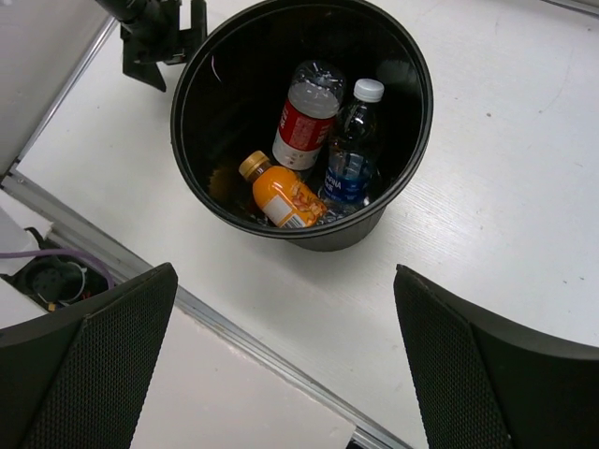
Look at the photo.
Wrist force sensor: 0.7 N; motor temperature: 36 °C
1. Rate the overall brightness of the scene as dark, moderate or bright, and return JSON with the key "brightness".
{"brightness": "moderate"}
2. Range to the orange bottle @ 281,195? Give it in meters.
0.466
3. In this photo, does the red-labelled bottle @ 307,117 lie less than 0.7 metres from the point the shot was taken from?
yes
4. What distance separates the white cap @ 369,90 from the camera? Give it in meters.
0.385
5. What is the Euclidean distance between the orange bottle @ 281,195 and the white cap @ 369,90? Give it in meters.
0.163
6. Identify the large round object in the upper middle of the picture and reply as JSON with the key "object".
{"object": "black round bin"}
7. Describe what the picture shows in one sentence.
A black round bin holding three plastic bottles stands on a white surface, with two dark gripper fingers reaching in from the bottom corners.
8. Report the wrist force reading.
0.7 N
